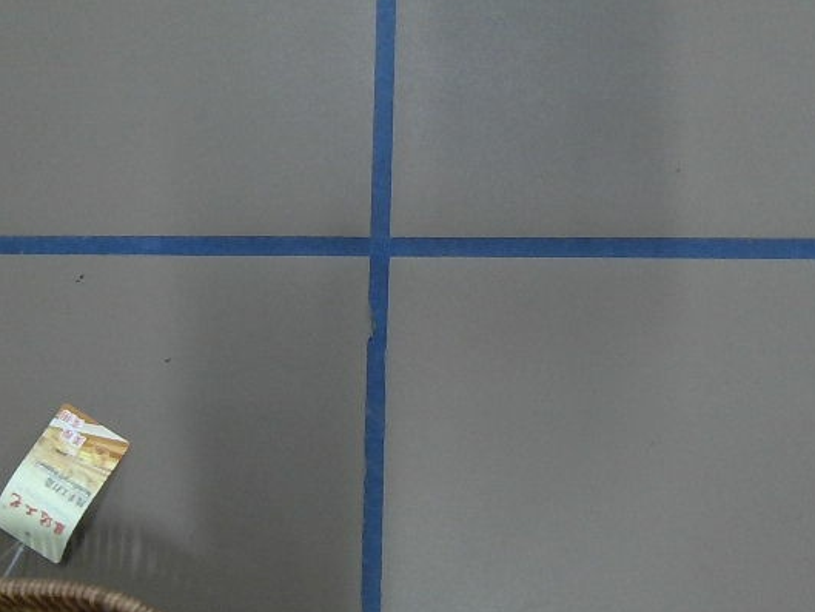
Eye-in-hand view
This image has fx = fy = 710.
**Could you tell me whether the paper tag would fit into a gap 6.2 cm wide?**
yes

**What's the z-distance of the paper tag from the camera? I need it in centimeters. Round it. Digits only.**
36

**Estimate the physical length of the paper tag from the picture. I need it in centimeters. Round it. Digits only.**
7

